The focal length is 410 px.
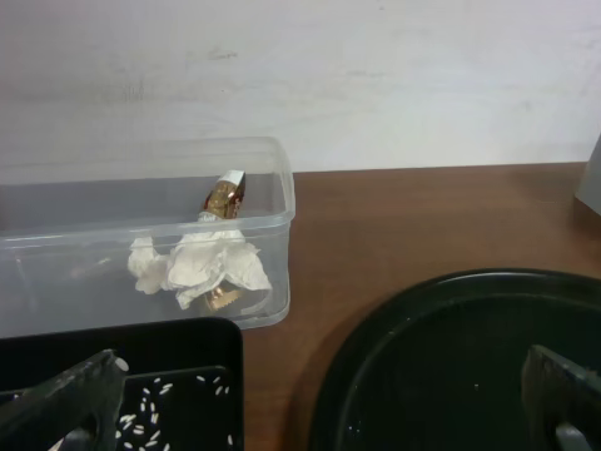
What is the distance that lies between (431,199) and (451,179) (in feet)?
0.268

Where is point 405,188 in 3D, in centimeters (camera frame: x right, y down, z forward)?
(15.1, -5.3, 57.5)

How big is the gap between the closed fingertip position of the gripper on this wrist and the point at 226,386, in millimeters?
220

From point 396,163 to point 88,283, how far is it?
470 mm

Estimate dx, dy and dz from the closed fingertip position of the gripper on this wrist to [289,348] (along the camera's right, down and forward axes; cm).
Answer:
(-1.3, 6.4, 22.8)

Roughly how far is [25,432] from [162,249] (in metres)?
0.239

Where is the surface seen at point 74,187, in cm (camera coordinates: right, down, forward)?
(-24.7, -4.2, 46.0)

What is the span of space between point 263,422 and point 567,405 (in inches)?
9.04

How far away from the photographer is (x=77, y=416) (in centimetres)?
8.0

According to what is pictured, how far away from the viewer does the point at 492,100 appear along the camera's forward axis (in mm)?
594

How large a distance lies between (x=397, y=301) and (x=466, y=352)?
6.7 centimetres

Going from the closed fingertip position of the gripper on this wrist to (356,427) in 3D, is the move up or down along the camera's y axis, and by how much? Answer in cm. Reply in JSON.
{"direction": "down", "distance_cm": 9.7}

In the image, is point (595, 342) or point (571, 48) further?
point (571, 48)

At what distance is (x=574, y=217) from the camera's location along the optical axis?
19.47 inches

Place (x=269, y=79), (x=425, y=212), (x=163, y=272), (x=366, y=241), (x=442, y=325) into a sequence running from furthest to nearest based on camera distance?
(x=269, y=79), (x=425, y=212), (x=366, y=241), (x=442, y=325), (x=163, y=272)

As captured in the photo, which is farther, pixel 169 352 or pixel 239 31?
pixel 239 31

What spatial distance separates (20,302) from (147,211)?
0.616 feet

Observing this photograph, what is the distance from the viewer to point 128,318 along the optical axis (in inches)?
12.84

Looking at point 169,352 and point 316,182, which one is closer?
point 169,352

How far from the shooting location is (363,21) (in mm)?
533

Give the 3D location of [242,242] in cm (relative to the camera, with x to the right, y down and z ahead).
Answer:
(-4.3, 1.3, 30.9)

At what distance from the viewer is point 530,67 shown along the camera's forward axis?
0.574 metres

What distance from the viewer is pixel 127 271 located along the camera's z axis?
0.304 meters

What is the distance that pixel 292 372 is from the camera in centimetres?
30.4

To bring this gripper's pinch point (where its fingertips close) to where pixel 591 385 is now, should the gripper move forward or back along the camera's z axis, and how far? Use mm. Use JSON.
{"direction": "back", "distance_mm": 26}

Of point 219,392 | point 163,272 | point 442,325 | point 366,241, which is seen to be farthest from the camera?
point 366,241

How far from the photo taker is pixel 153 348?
29.6 centimetres
